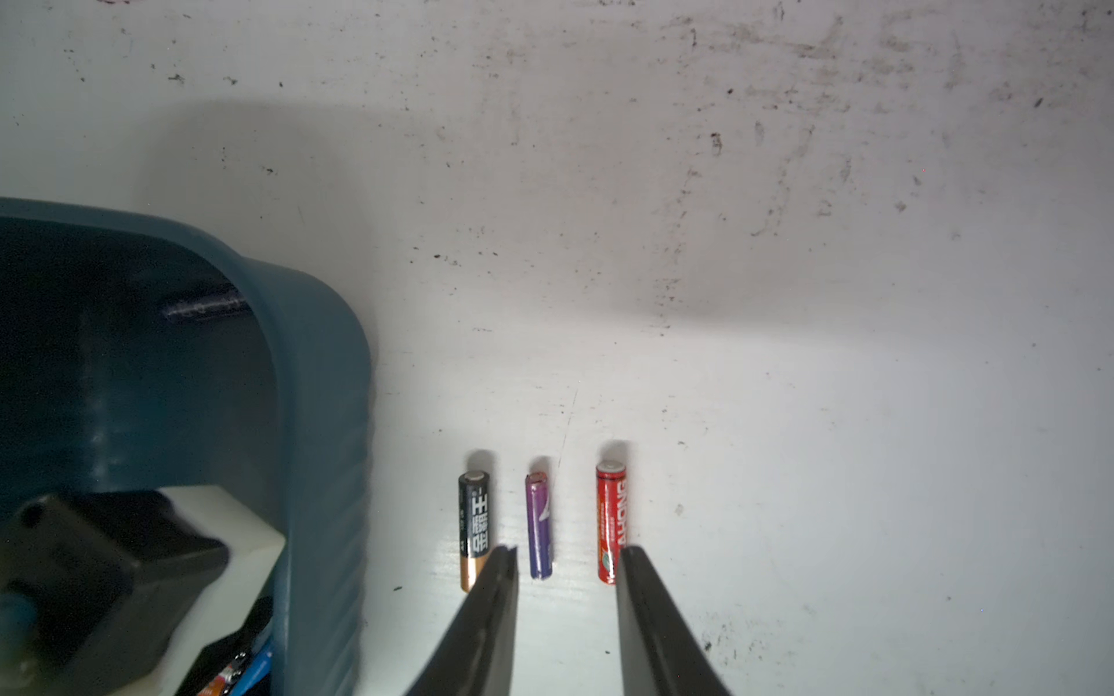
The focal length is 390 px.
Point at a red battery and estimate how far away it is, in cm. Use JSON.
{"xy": [610, 517], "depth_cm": 16.7}
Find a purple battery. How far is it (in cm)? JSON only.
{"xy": [538, 523], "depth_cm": 17.3}
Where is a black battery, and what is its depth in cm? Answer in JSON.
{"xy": [474, 523], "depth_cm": 17.1}
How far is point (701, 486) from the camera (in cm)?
17.7
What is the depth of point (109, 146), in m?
0.181
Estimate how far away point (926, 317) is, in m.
0.166
